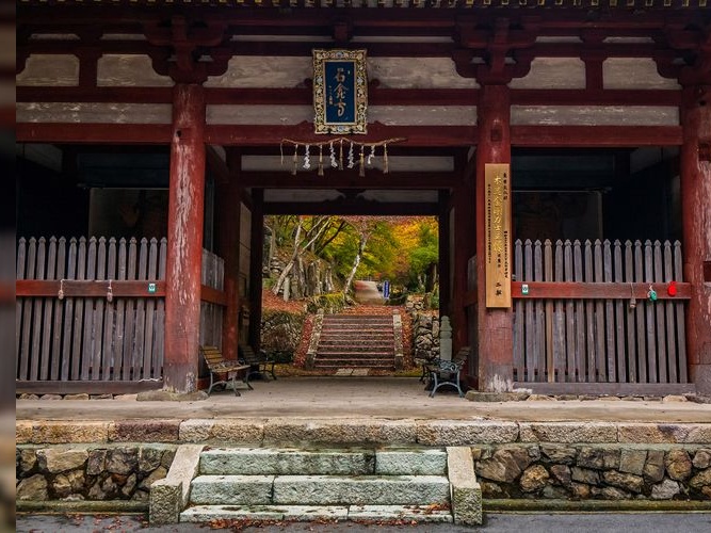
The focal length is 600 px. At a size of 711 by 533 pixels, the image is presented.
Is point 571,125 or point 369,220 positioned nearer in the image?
point 571,125

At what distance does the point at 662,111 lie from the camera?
828 centimetres

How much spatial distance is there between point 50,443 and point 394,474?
3353 mm

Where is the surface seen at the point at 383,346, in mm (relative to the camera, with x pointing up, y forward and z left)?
(-2752, 20435, -950)

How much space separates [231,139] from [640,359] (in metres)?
6.41

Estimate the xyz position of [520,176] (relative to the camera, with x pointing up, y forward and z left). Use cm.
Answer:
(178, 1174, -326)

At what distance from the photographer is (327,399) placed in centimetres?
836

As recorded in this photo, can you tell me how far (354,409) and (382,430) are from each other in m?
1.11

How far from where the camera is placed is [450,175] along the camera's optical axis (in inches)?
461

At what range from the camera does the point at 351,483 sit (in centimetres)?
540

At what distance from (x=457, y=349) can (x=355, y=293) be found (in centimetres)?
2630

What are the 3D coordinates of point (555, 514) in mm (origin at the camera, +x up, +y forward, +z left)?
(-2270, 5434, -1836)

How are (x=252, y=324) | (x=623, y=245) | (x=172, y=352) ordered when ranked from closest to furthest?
(x=172, y=352) < (x=623, y=245) < (x=252, y=324)

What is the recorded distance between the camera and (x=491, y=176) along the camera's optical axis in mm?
8157

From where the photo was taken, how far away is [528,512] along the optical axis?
216 inches

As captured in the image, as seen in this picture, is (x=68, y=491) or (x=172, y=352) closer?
(x=68, y=491)

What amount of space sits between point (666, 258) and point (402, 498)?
5288mm

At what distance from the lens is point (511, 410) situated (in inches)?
270

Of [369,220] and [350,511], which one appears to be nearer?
[350,511]

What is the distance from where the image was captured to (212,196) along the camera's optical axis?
36.4ft

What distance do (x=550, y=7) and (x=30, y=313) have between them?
8021mm

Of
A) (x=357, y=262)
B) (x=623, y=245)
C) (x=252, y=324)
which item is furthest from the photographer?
(x=357, y=262)

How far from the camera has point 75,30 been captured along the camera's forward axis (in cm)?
827
